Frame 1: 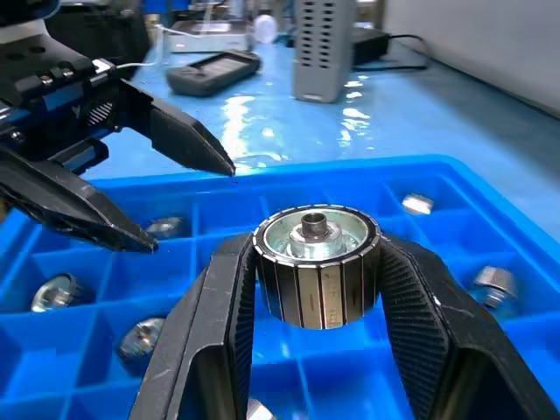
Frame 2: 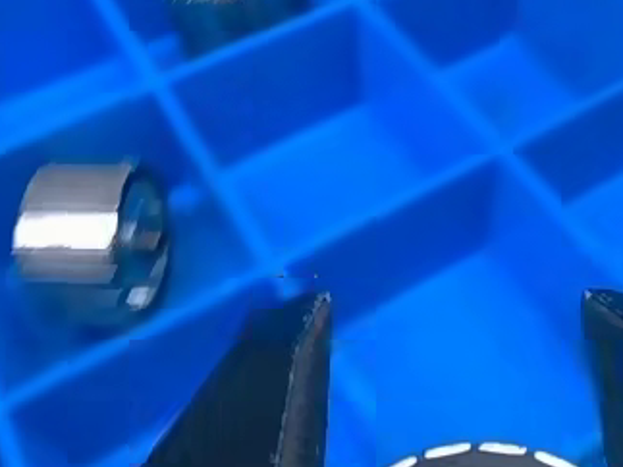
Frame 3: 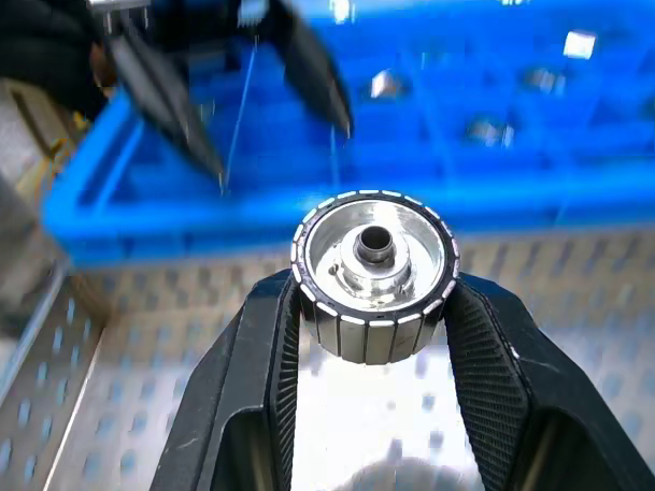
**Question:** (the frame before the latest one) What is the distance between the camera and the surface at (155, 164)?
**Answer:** 178 millimeters

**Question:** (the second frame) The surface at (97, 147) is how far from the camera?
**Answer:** 171 millimeters

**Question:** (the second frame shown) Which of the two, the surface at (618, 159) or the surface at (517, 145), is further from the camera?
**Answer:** The surface at (618, 159)

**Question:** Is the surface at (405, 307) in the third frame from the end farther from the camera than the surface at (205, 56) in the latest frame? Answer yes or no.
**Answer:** No

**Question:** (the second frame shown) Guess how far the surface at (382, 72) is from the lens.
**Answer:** 181 millimeters

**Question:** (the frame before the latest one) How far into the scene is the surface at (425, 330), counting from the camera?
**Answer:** 155 millimeters

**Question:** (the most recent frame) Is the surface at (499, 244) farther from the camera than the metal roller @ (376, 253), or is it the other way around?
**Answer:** The surface at (499, 244)

